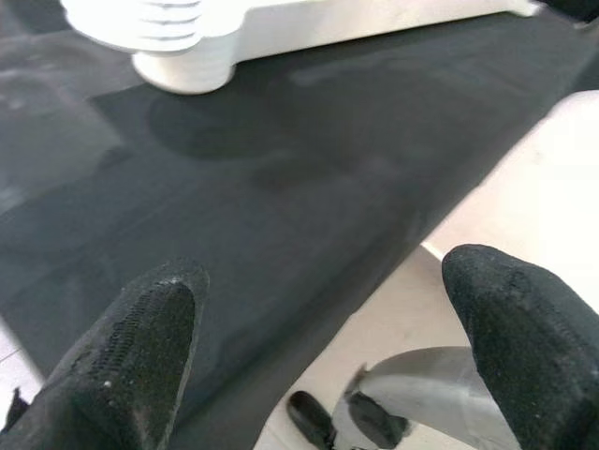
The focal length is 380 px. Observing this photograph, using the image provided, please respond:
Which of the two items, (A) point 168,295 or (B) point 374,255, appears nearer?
(A) point 168,295

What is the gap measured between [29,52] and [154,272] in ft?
0.619

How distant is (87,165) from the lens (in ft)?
0.559

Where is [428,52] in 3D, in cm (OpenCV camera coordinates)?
(11.7, -15.7, 34.8)

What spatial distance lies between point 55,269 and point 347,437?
1.848ft

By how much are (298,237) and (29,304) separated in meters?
0.108

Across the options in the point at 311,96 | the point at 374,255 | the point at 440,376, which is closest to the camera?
the point at 374,255

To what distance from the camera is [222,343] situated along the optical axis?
5.64 inches

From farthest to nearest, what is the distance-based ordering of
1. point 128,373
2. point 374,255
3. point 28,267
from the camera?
1. point 374,255
2. point 28,267
3. point 128,373

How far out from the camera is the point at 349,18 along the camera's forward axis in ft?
0.935

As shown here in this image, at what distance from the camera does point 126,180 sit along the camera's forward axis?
0.565ft

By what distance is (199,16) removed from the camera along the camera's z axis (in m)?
0.177

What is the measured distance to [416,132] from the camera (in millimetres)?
269

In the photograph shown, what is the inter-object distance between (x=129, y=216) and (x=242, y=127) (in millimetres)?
84

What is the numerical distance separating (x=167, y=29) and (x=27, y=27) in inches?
4.27

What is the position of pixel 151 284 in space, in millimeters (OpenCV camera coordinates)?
(-32, 13, 81)

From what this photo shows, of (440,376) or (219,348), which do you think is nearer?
(219,348)

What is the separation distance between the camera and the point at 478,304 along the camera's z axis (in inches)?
3.28

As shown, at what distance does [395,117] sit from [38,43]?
0.729 feet

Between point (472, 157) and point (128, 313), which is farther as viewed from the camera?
point (472, 157)

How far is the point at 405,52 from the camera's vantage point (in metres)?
0.335

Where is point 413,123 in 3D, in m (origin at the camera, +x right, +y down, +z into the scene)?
(0.081, -0.073, 0.275)

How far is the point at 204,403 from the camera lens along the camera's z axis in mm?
130
